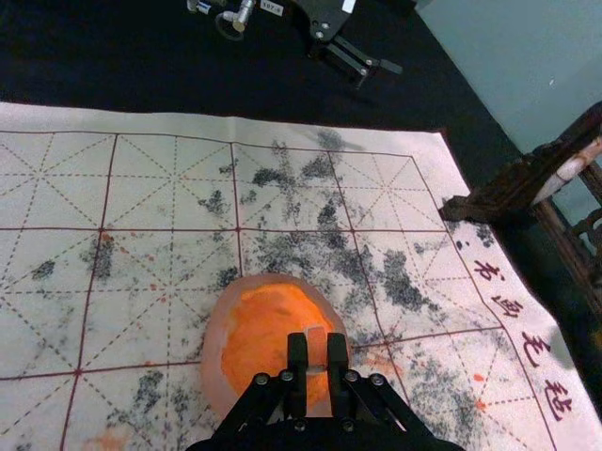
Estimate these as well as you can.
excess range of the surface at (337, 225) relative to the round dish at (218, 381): 0.108 meters
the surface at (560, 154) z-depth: 0.287 meters
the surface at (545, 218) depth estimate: 0.304 meters
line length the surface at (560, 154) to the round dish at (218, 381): 0.299 meters
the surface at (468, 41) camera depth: 0.548 meters
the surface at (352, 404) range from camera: 0.142 meters
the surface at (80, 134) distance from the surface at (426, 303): 0.321 meters
